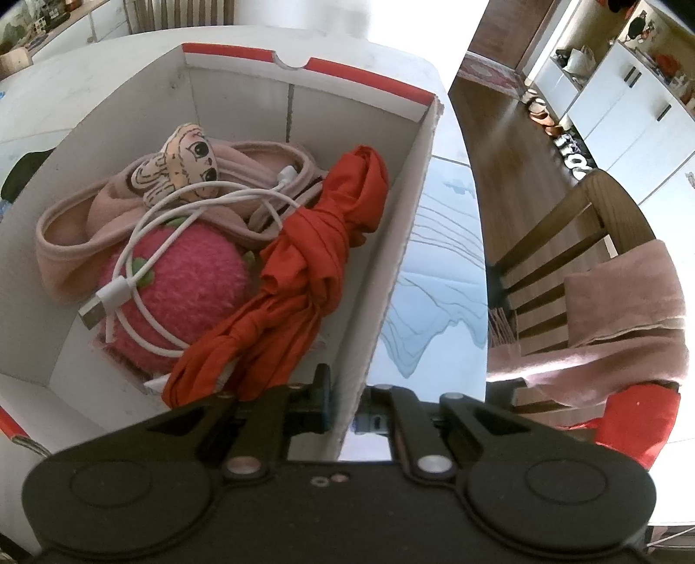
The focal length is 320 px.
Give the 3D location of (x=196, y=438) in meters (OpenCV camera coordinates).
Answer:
(-0.032, 0.031, 0.060)

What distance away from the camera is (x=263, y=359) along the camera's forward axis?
0.139 metres

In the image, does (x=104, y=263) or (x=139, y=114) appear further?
(x=139, y=114)

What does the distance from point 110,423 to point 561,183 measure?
219.9 centimetres

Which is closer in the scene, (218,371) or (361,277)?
(218,371)

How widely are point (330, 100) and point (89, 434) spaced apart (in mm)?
291

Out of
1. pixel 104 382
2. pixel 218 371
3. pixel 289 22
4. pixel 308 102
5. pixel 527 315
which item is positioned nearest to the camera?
pixel 218 371

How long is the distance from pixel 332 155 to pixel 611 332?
1.471 ft

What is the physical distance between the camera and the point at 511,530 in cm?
3.6

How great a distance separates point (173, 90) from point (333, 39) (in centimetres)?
33.6

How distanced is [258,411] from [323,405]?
21mm

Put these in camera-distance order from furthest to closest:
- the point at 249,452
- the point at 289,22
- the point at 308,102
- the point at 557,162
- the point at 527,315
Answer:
the point at 557,162 → the point at 289,22 → the point at 527,315 → the point at 308,102 → the point at 249,452

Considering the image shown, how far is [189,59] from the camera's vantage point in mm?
185

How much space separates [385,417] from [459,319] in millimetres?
175

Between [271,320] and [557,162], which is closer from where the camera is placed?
[271,320]

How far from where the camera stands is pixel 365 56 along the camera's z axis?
0.384 metres

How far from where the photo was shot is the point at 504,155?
1551 millimetres

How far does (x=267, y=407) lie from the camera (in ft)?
0.265

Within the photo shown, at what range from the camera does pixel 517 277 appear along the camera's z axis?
677 mm

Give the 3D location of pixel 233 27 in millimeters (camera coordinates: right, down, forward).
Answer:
(-190, -459, 387)

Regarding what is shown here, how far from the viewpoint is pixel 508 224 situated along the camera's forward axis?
52.21 inches

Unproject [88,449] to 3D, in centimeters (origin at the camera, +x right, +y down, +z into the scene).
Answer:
(-5.6, 3.3, 4.8)

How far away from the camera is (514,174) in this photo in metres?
1.497
